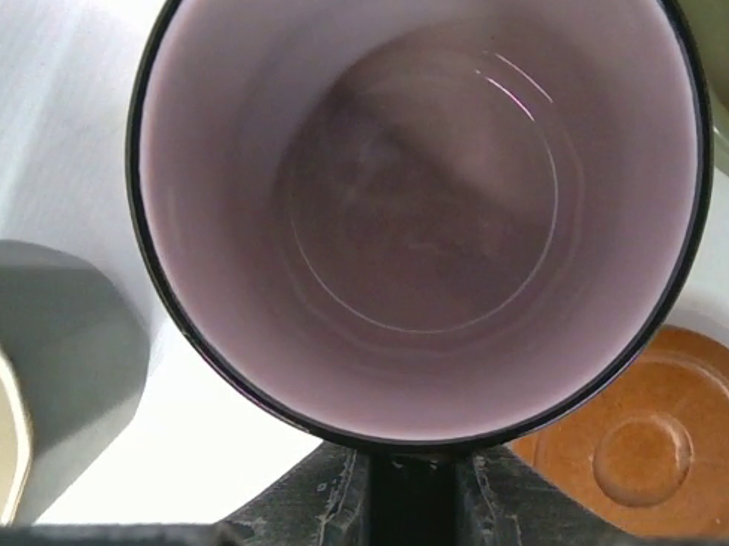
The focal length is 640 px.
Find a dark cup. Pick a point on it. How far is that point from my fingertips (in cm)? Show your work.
Where the fingertips would meet: pixel (415, 403), depth ≈ 14.9 cm
Dark cup: pixel (418, 145), depth ≈ 14.6 cm
Forward = object depth − fingertip depth = 14.6 − 14.9 = -0.3 cm
Right of the fingertips ≈ 0.1 cm
Down from the fingertips ≈ -5.9 cm
Straight-line distance = √(forward² + right² + down²) = √((-0.3)² + 0.1² + (-5.9)²) = 5.9 cm
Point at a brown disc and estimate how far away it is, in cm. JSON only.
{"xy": [659, 455], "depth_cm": 26.1}
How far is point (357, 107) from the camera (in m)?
0.141
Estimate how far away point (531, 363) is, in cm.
11.7
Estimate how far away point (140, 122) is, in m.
0.097
